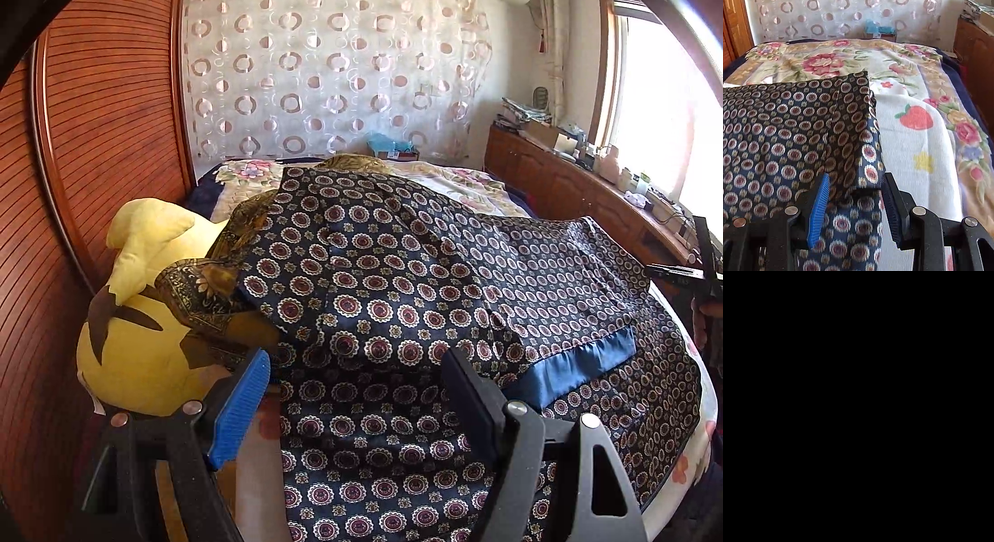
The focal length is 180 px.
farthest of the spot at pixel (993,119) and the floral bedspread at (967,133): spot at pixel (993,119)
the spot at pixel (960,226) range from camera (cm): 7.0
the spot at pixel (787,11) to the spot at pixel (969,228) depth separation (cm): 148.2
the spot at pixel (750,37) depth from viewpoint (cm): 171.5
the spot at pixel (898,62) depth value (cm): 100.0
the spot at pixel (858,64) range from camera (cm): 97.6
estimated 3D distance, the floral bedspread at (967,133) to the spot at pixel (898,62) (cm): 63.8
